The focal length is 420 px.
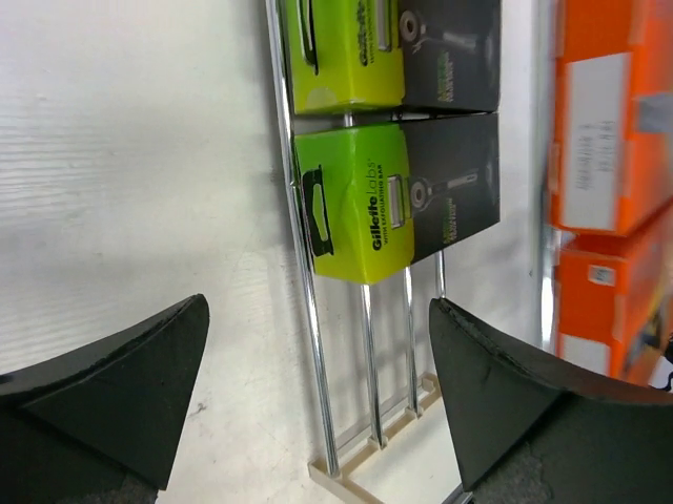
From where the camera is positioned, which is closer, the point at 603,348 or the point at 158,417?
the point at 158,417

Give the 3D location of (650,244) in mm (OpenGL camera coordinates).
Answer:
(143, 6, -184)

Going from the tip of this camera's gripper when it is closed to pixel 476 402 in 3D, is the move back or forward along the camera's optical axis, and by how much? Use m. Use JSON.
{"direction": "back", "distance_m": 0.048}

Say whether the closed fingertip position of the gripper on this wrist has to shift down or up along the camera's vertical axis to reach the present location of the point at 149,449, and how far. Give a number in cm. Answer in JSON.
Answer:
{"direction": "down", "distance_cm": 3.1}

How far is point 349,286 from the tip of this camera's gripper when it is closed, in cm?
22.6

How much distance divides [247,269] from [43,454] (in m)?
0.23

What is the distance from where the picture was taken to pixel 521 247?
24.88 inches

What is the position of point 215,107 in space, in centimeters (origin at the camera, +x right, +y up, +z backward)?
(-7.7, 9.6, -26.5)

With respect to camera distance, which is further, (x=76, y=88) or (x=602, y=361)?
(x=76, y=88)

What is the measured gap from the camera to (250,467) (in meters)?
0.32

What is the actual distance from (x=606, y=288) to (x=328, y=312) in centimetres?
23.0

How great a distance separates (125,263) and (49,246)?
39mm

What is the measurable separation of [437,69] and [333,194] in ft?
0.40

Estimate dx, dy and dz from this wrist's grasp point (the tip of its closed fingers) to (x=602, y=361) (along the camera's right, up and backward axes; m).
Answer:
(0.117, -0.027, -0.022)

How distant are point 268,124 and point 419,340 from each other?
0.29 metres

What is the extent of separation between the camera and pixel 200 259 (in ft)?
0.89

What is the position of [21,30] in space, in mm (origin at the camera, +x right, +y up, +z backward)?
(-148, 107, -194)

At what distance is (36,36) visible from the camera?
0.649 ft

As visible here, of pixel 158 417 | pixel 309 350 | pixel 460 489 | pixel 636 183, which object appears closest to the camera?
pixel 158 417

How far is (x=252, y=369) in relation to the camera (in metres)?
0.31

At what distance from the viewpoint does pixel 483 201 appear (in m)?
0.35

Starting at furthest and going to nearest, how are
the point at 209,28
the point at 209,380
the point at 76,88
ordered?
the point at 209,380, the point at 209,28, the point at 76,88

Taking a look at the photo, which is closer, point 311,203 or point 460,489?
point 311,203

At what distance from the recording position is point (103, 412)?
8.2 cm

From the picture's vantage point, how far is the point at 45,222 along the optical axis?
21.0 cm

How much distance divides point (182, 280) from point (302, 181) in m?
0.10

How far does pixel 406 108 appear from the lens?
27.8 centimetres
